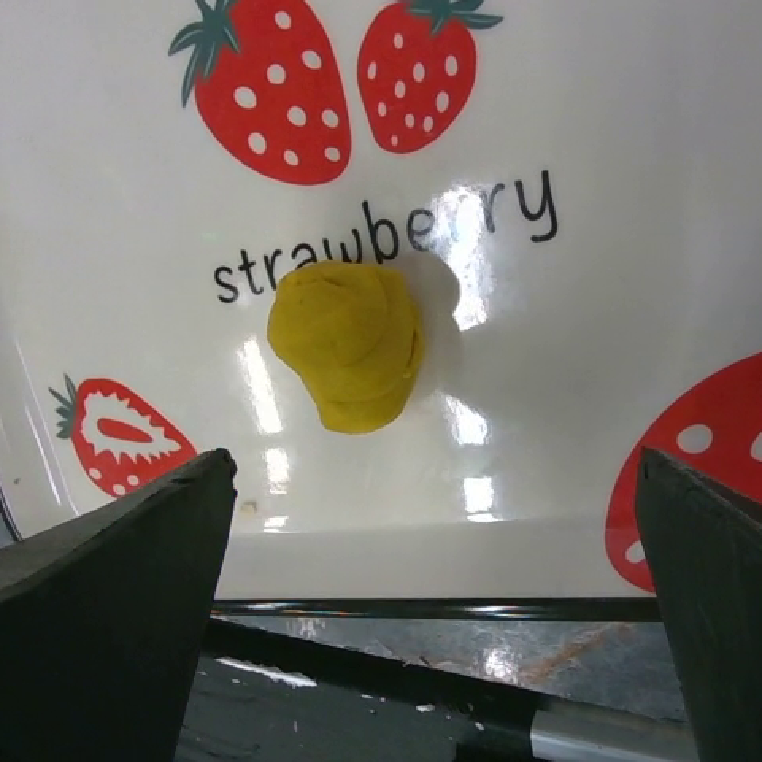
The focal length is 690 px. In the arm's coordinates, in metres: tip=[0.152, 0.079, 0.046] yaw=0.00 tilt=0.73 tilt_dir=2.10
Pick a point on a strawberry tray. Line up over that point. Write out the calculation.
Strawberry tray: pixel (753, 191)
Going straight down, the gripper lands at: (494, 410)
Gap right in the image ≈ 0.057 m
Gap up in the image ≈ 0.057 m
Image right, in the arm's axes = (cos(yaw), sin(yaw)) = (cos(0.00), sin(0.00)) = (1.000, 0.000)
Image up, in the arm's axes = (-sin(yaw), cos(yaw)) = (0.000, 1.000)
Move = gap right · image right + gap up · image up = 0.057 · (1.000, 0.000) + 0.057 · (0.000, 1.000) = (0.057, 0.057) m
New position = tip + move = (0.152, 0.079) + (0.057, 0.057) = (0.209, 0.136) m
Length of the move = √(0.057² + 0.057²) = 0.081 m
Already lined up (within 0.02 m)? 0.081 ≥ 0.02, so no
